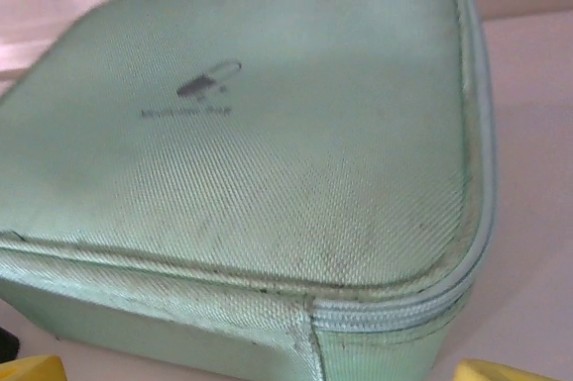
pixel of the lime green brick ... can't see any lime green brick
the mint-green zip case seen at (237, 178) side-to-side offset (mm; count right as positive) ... -8
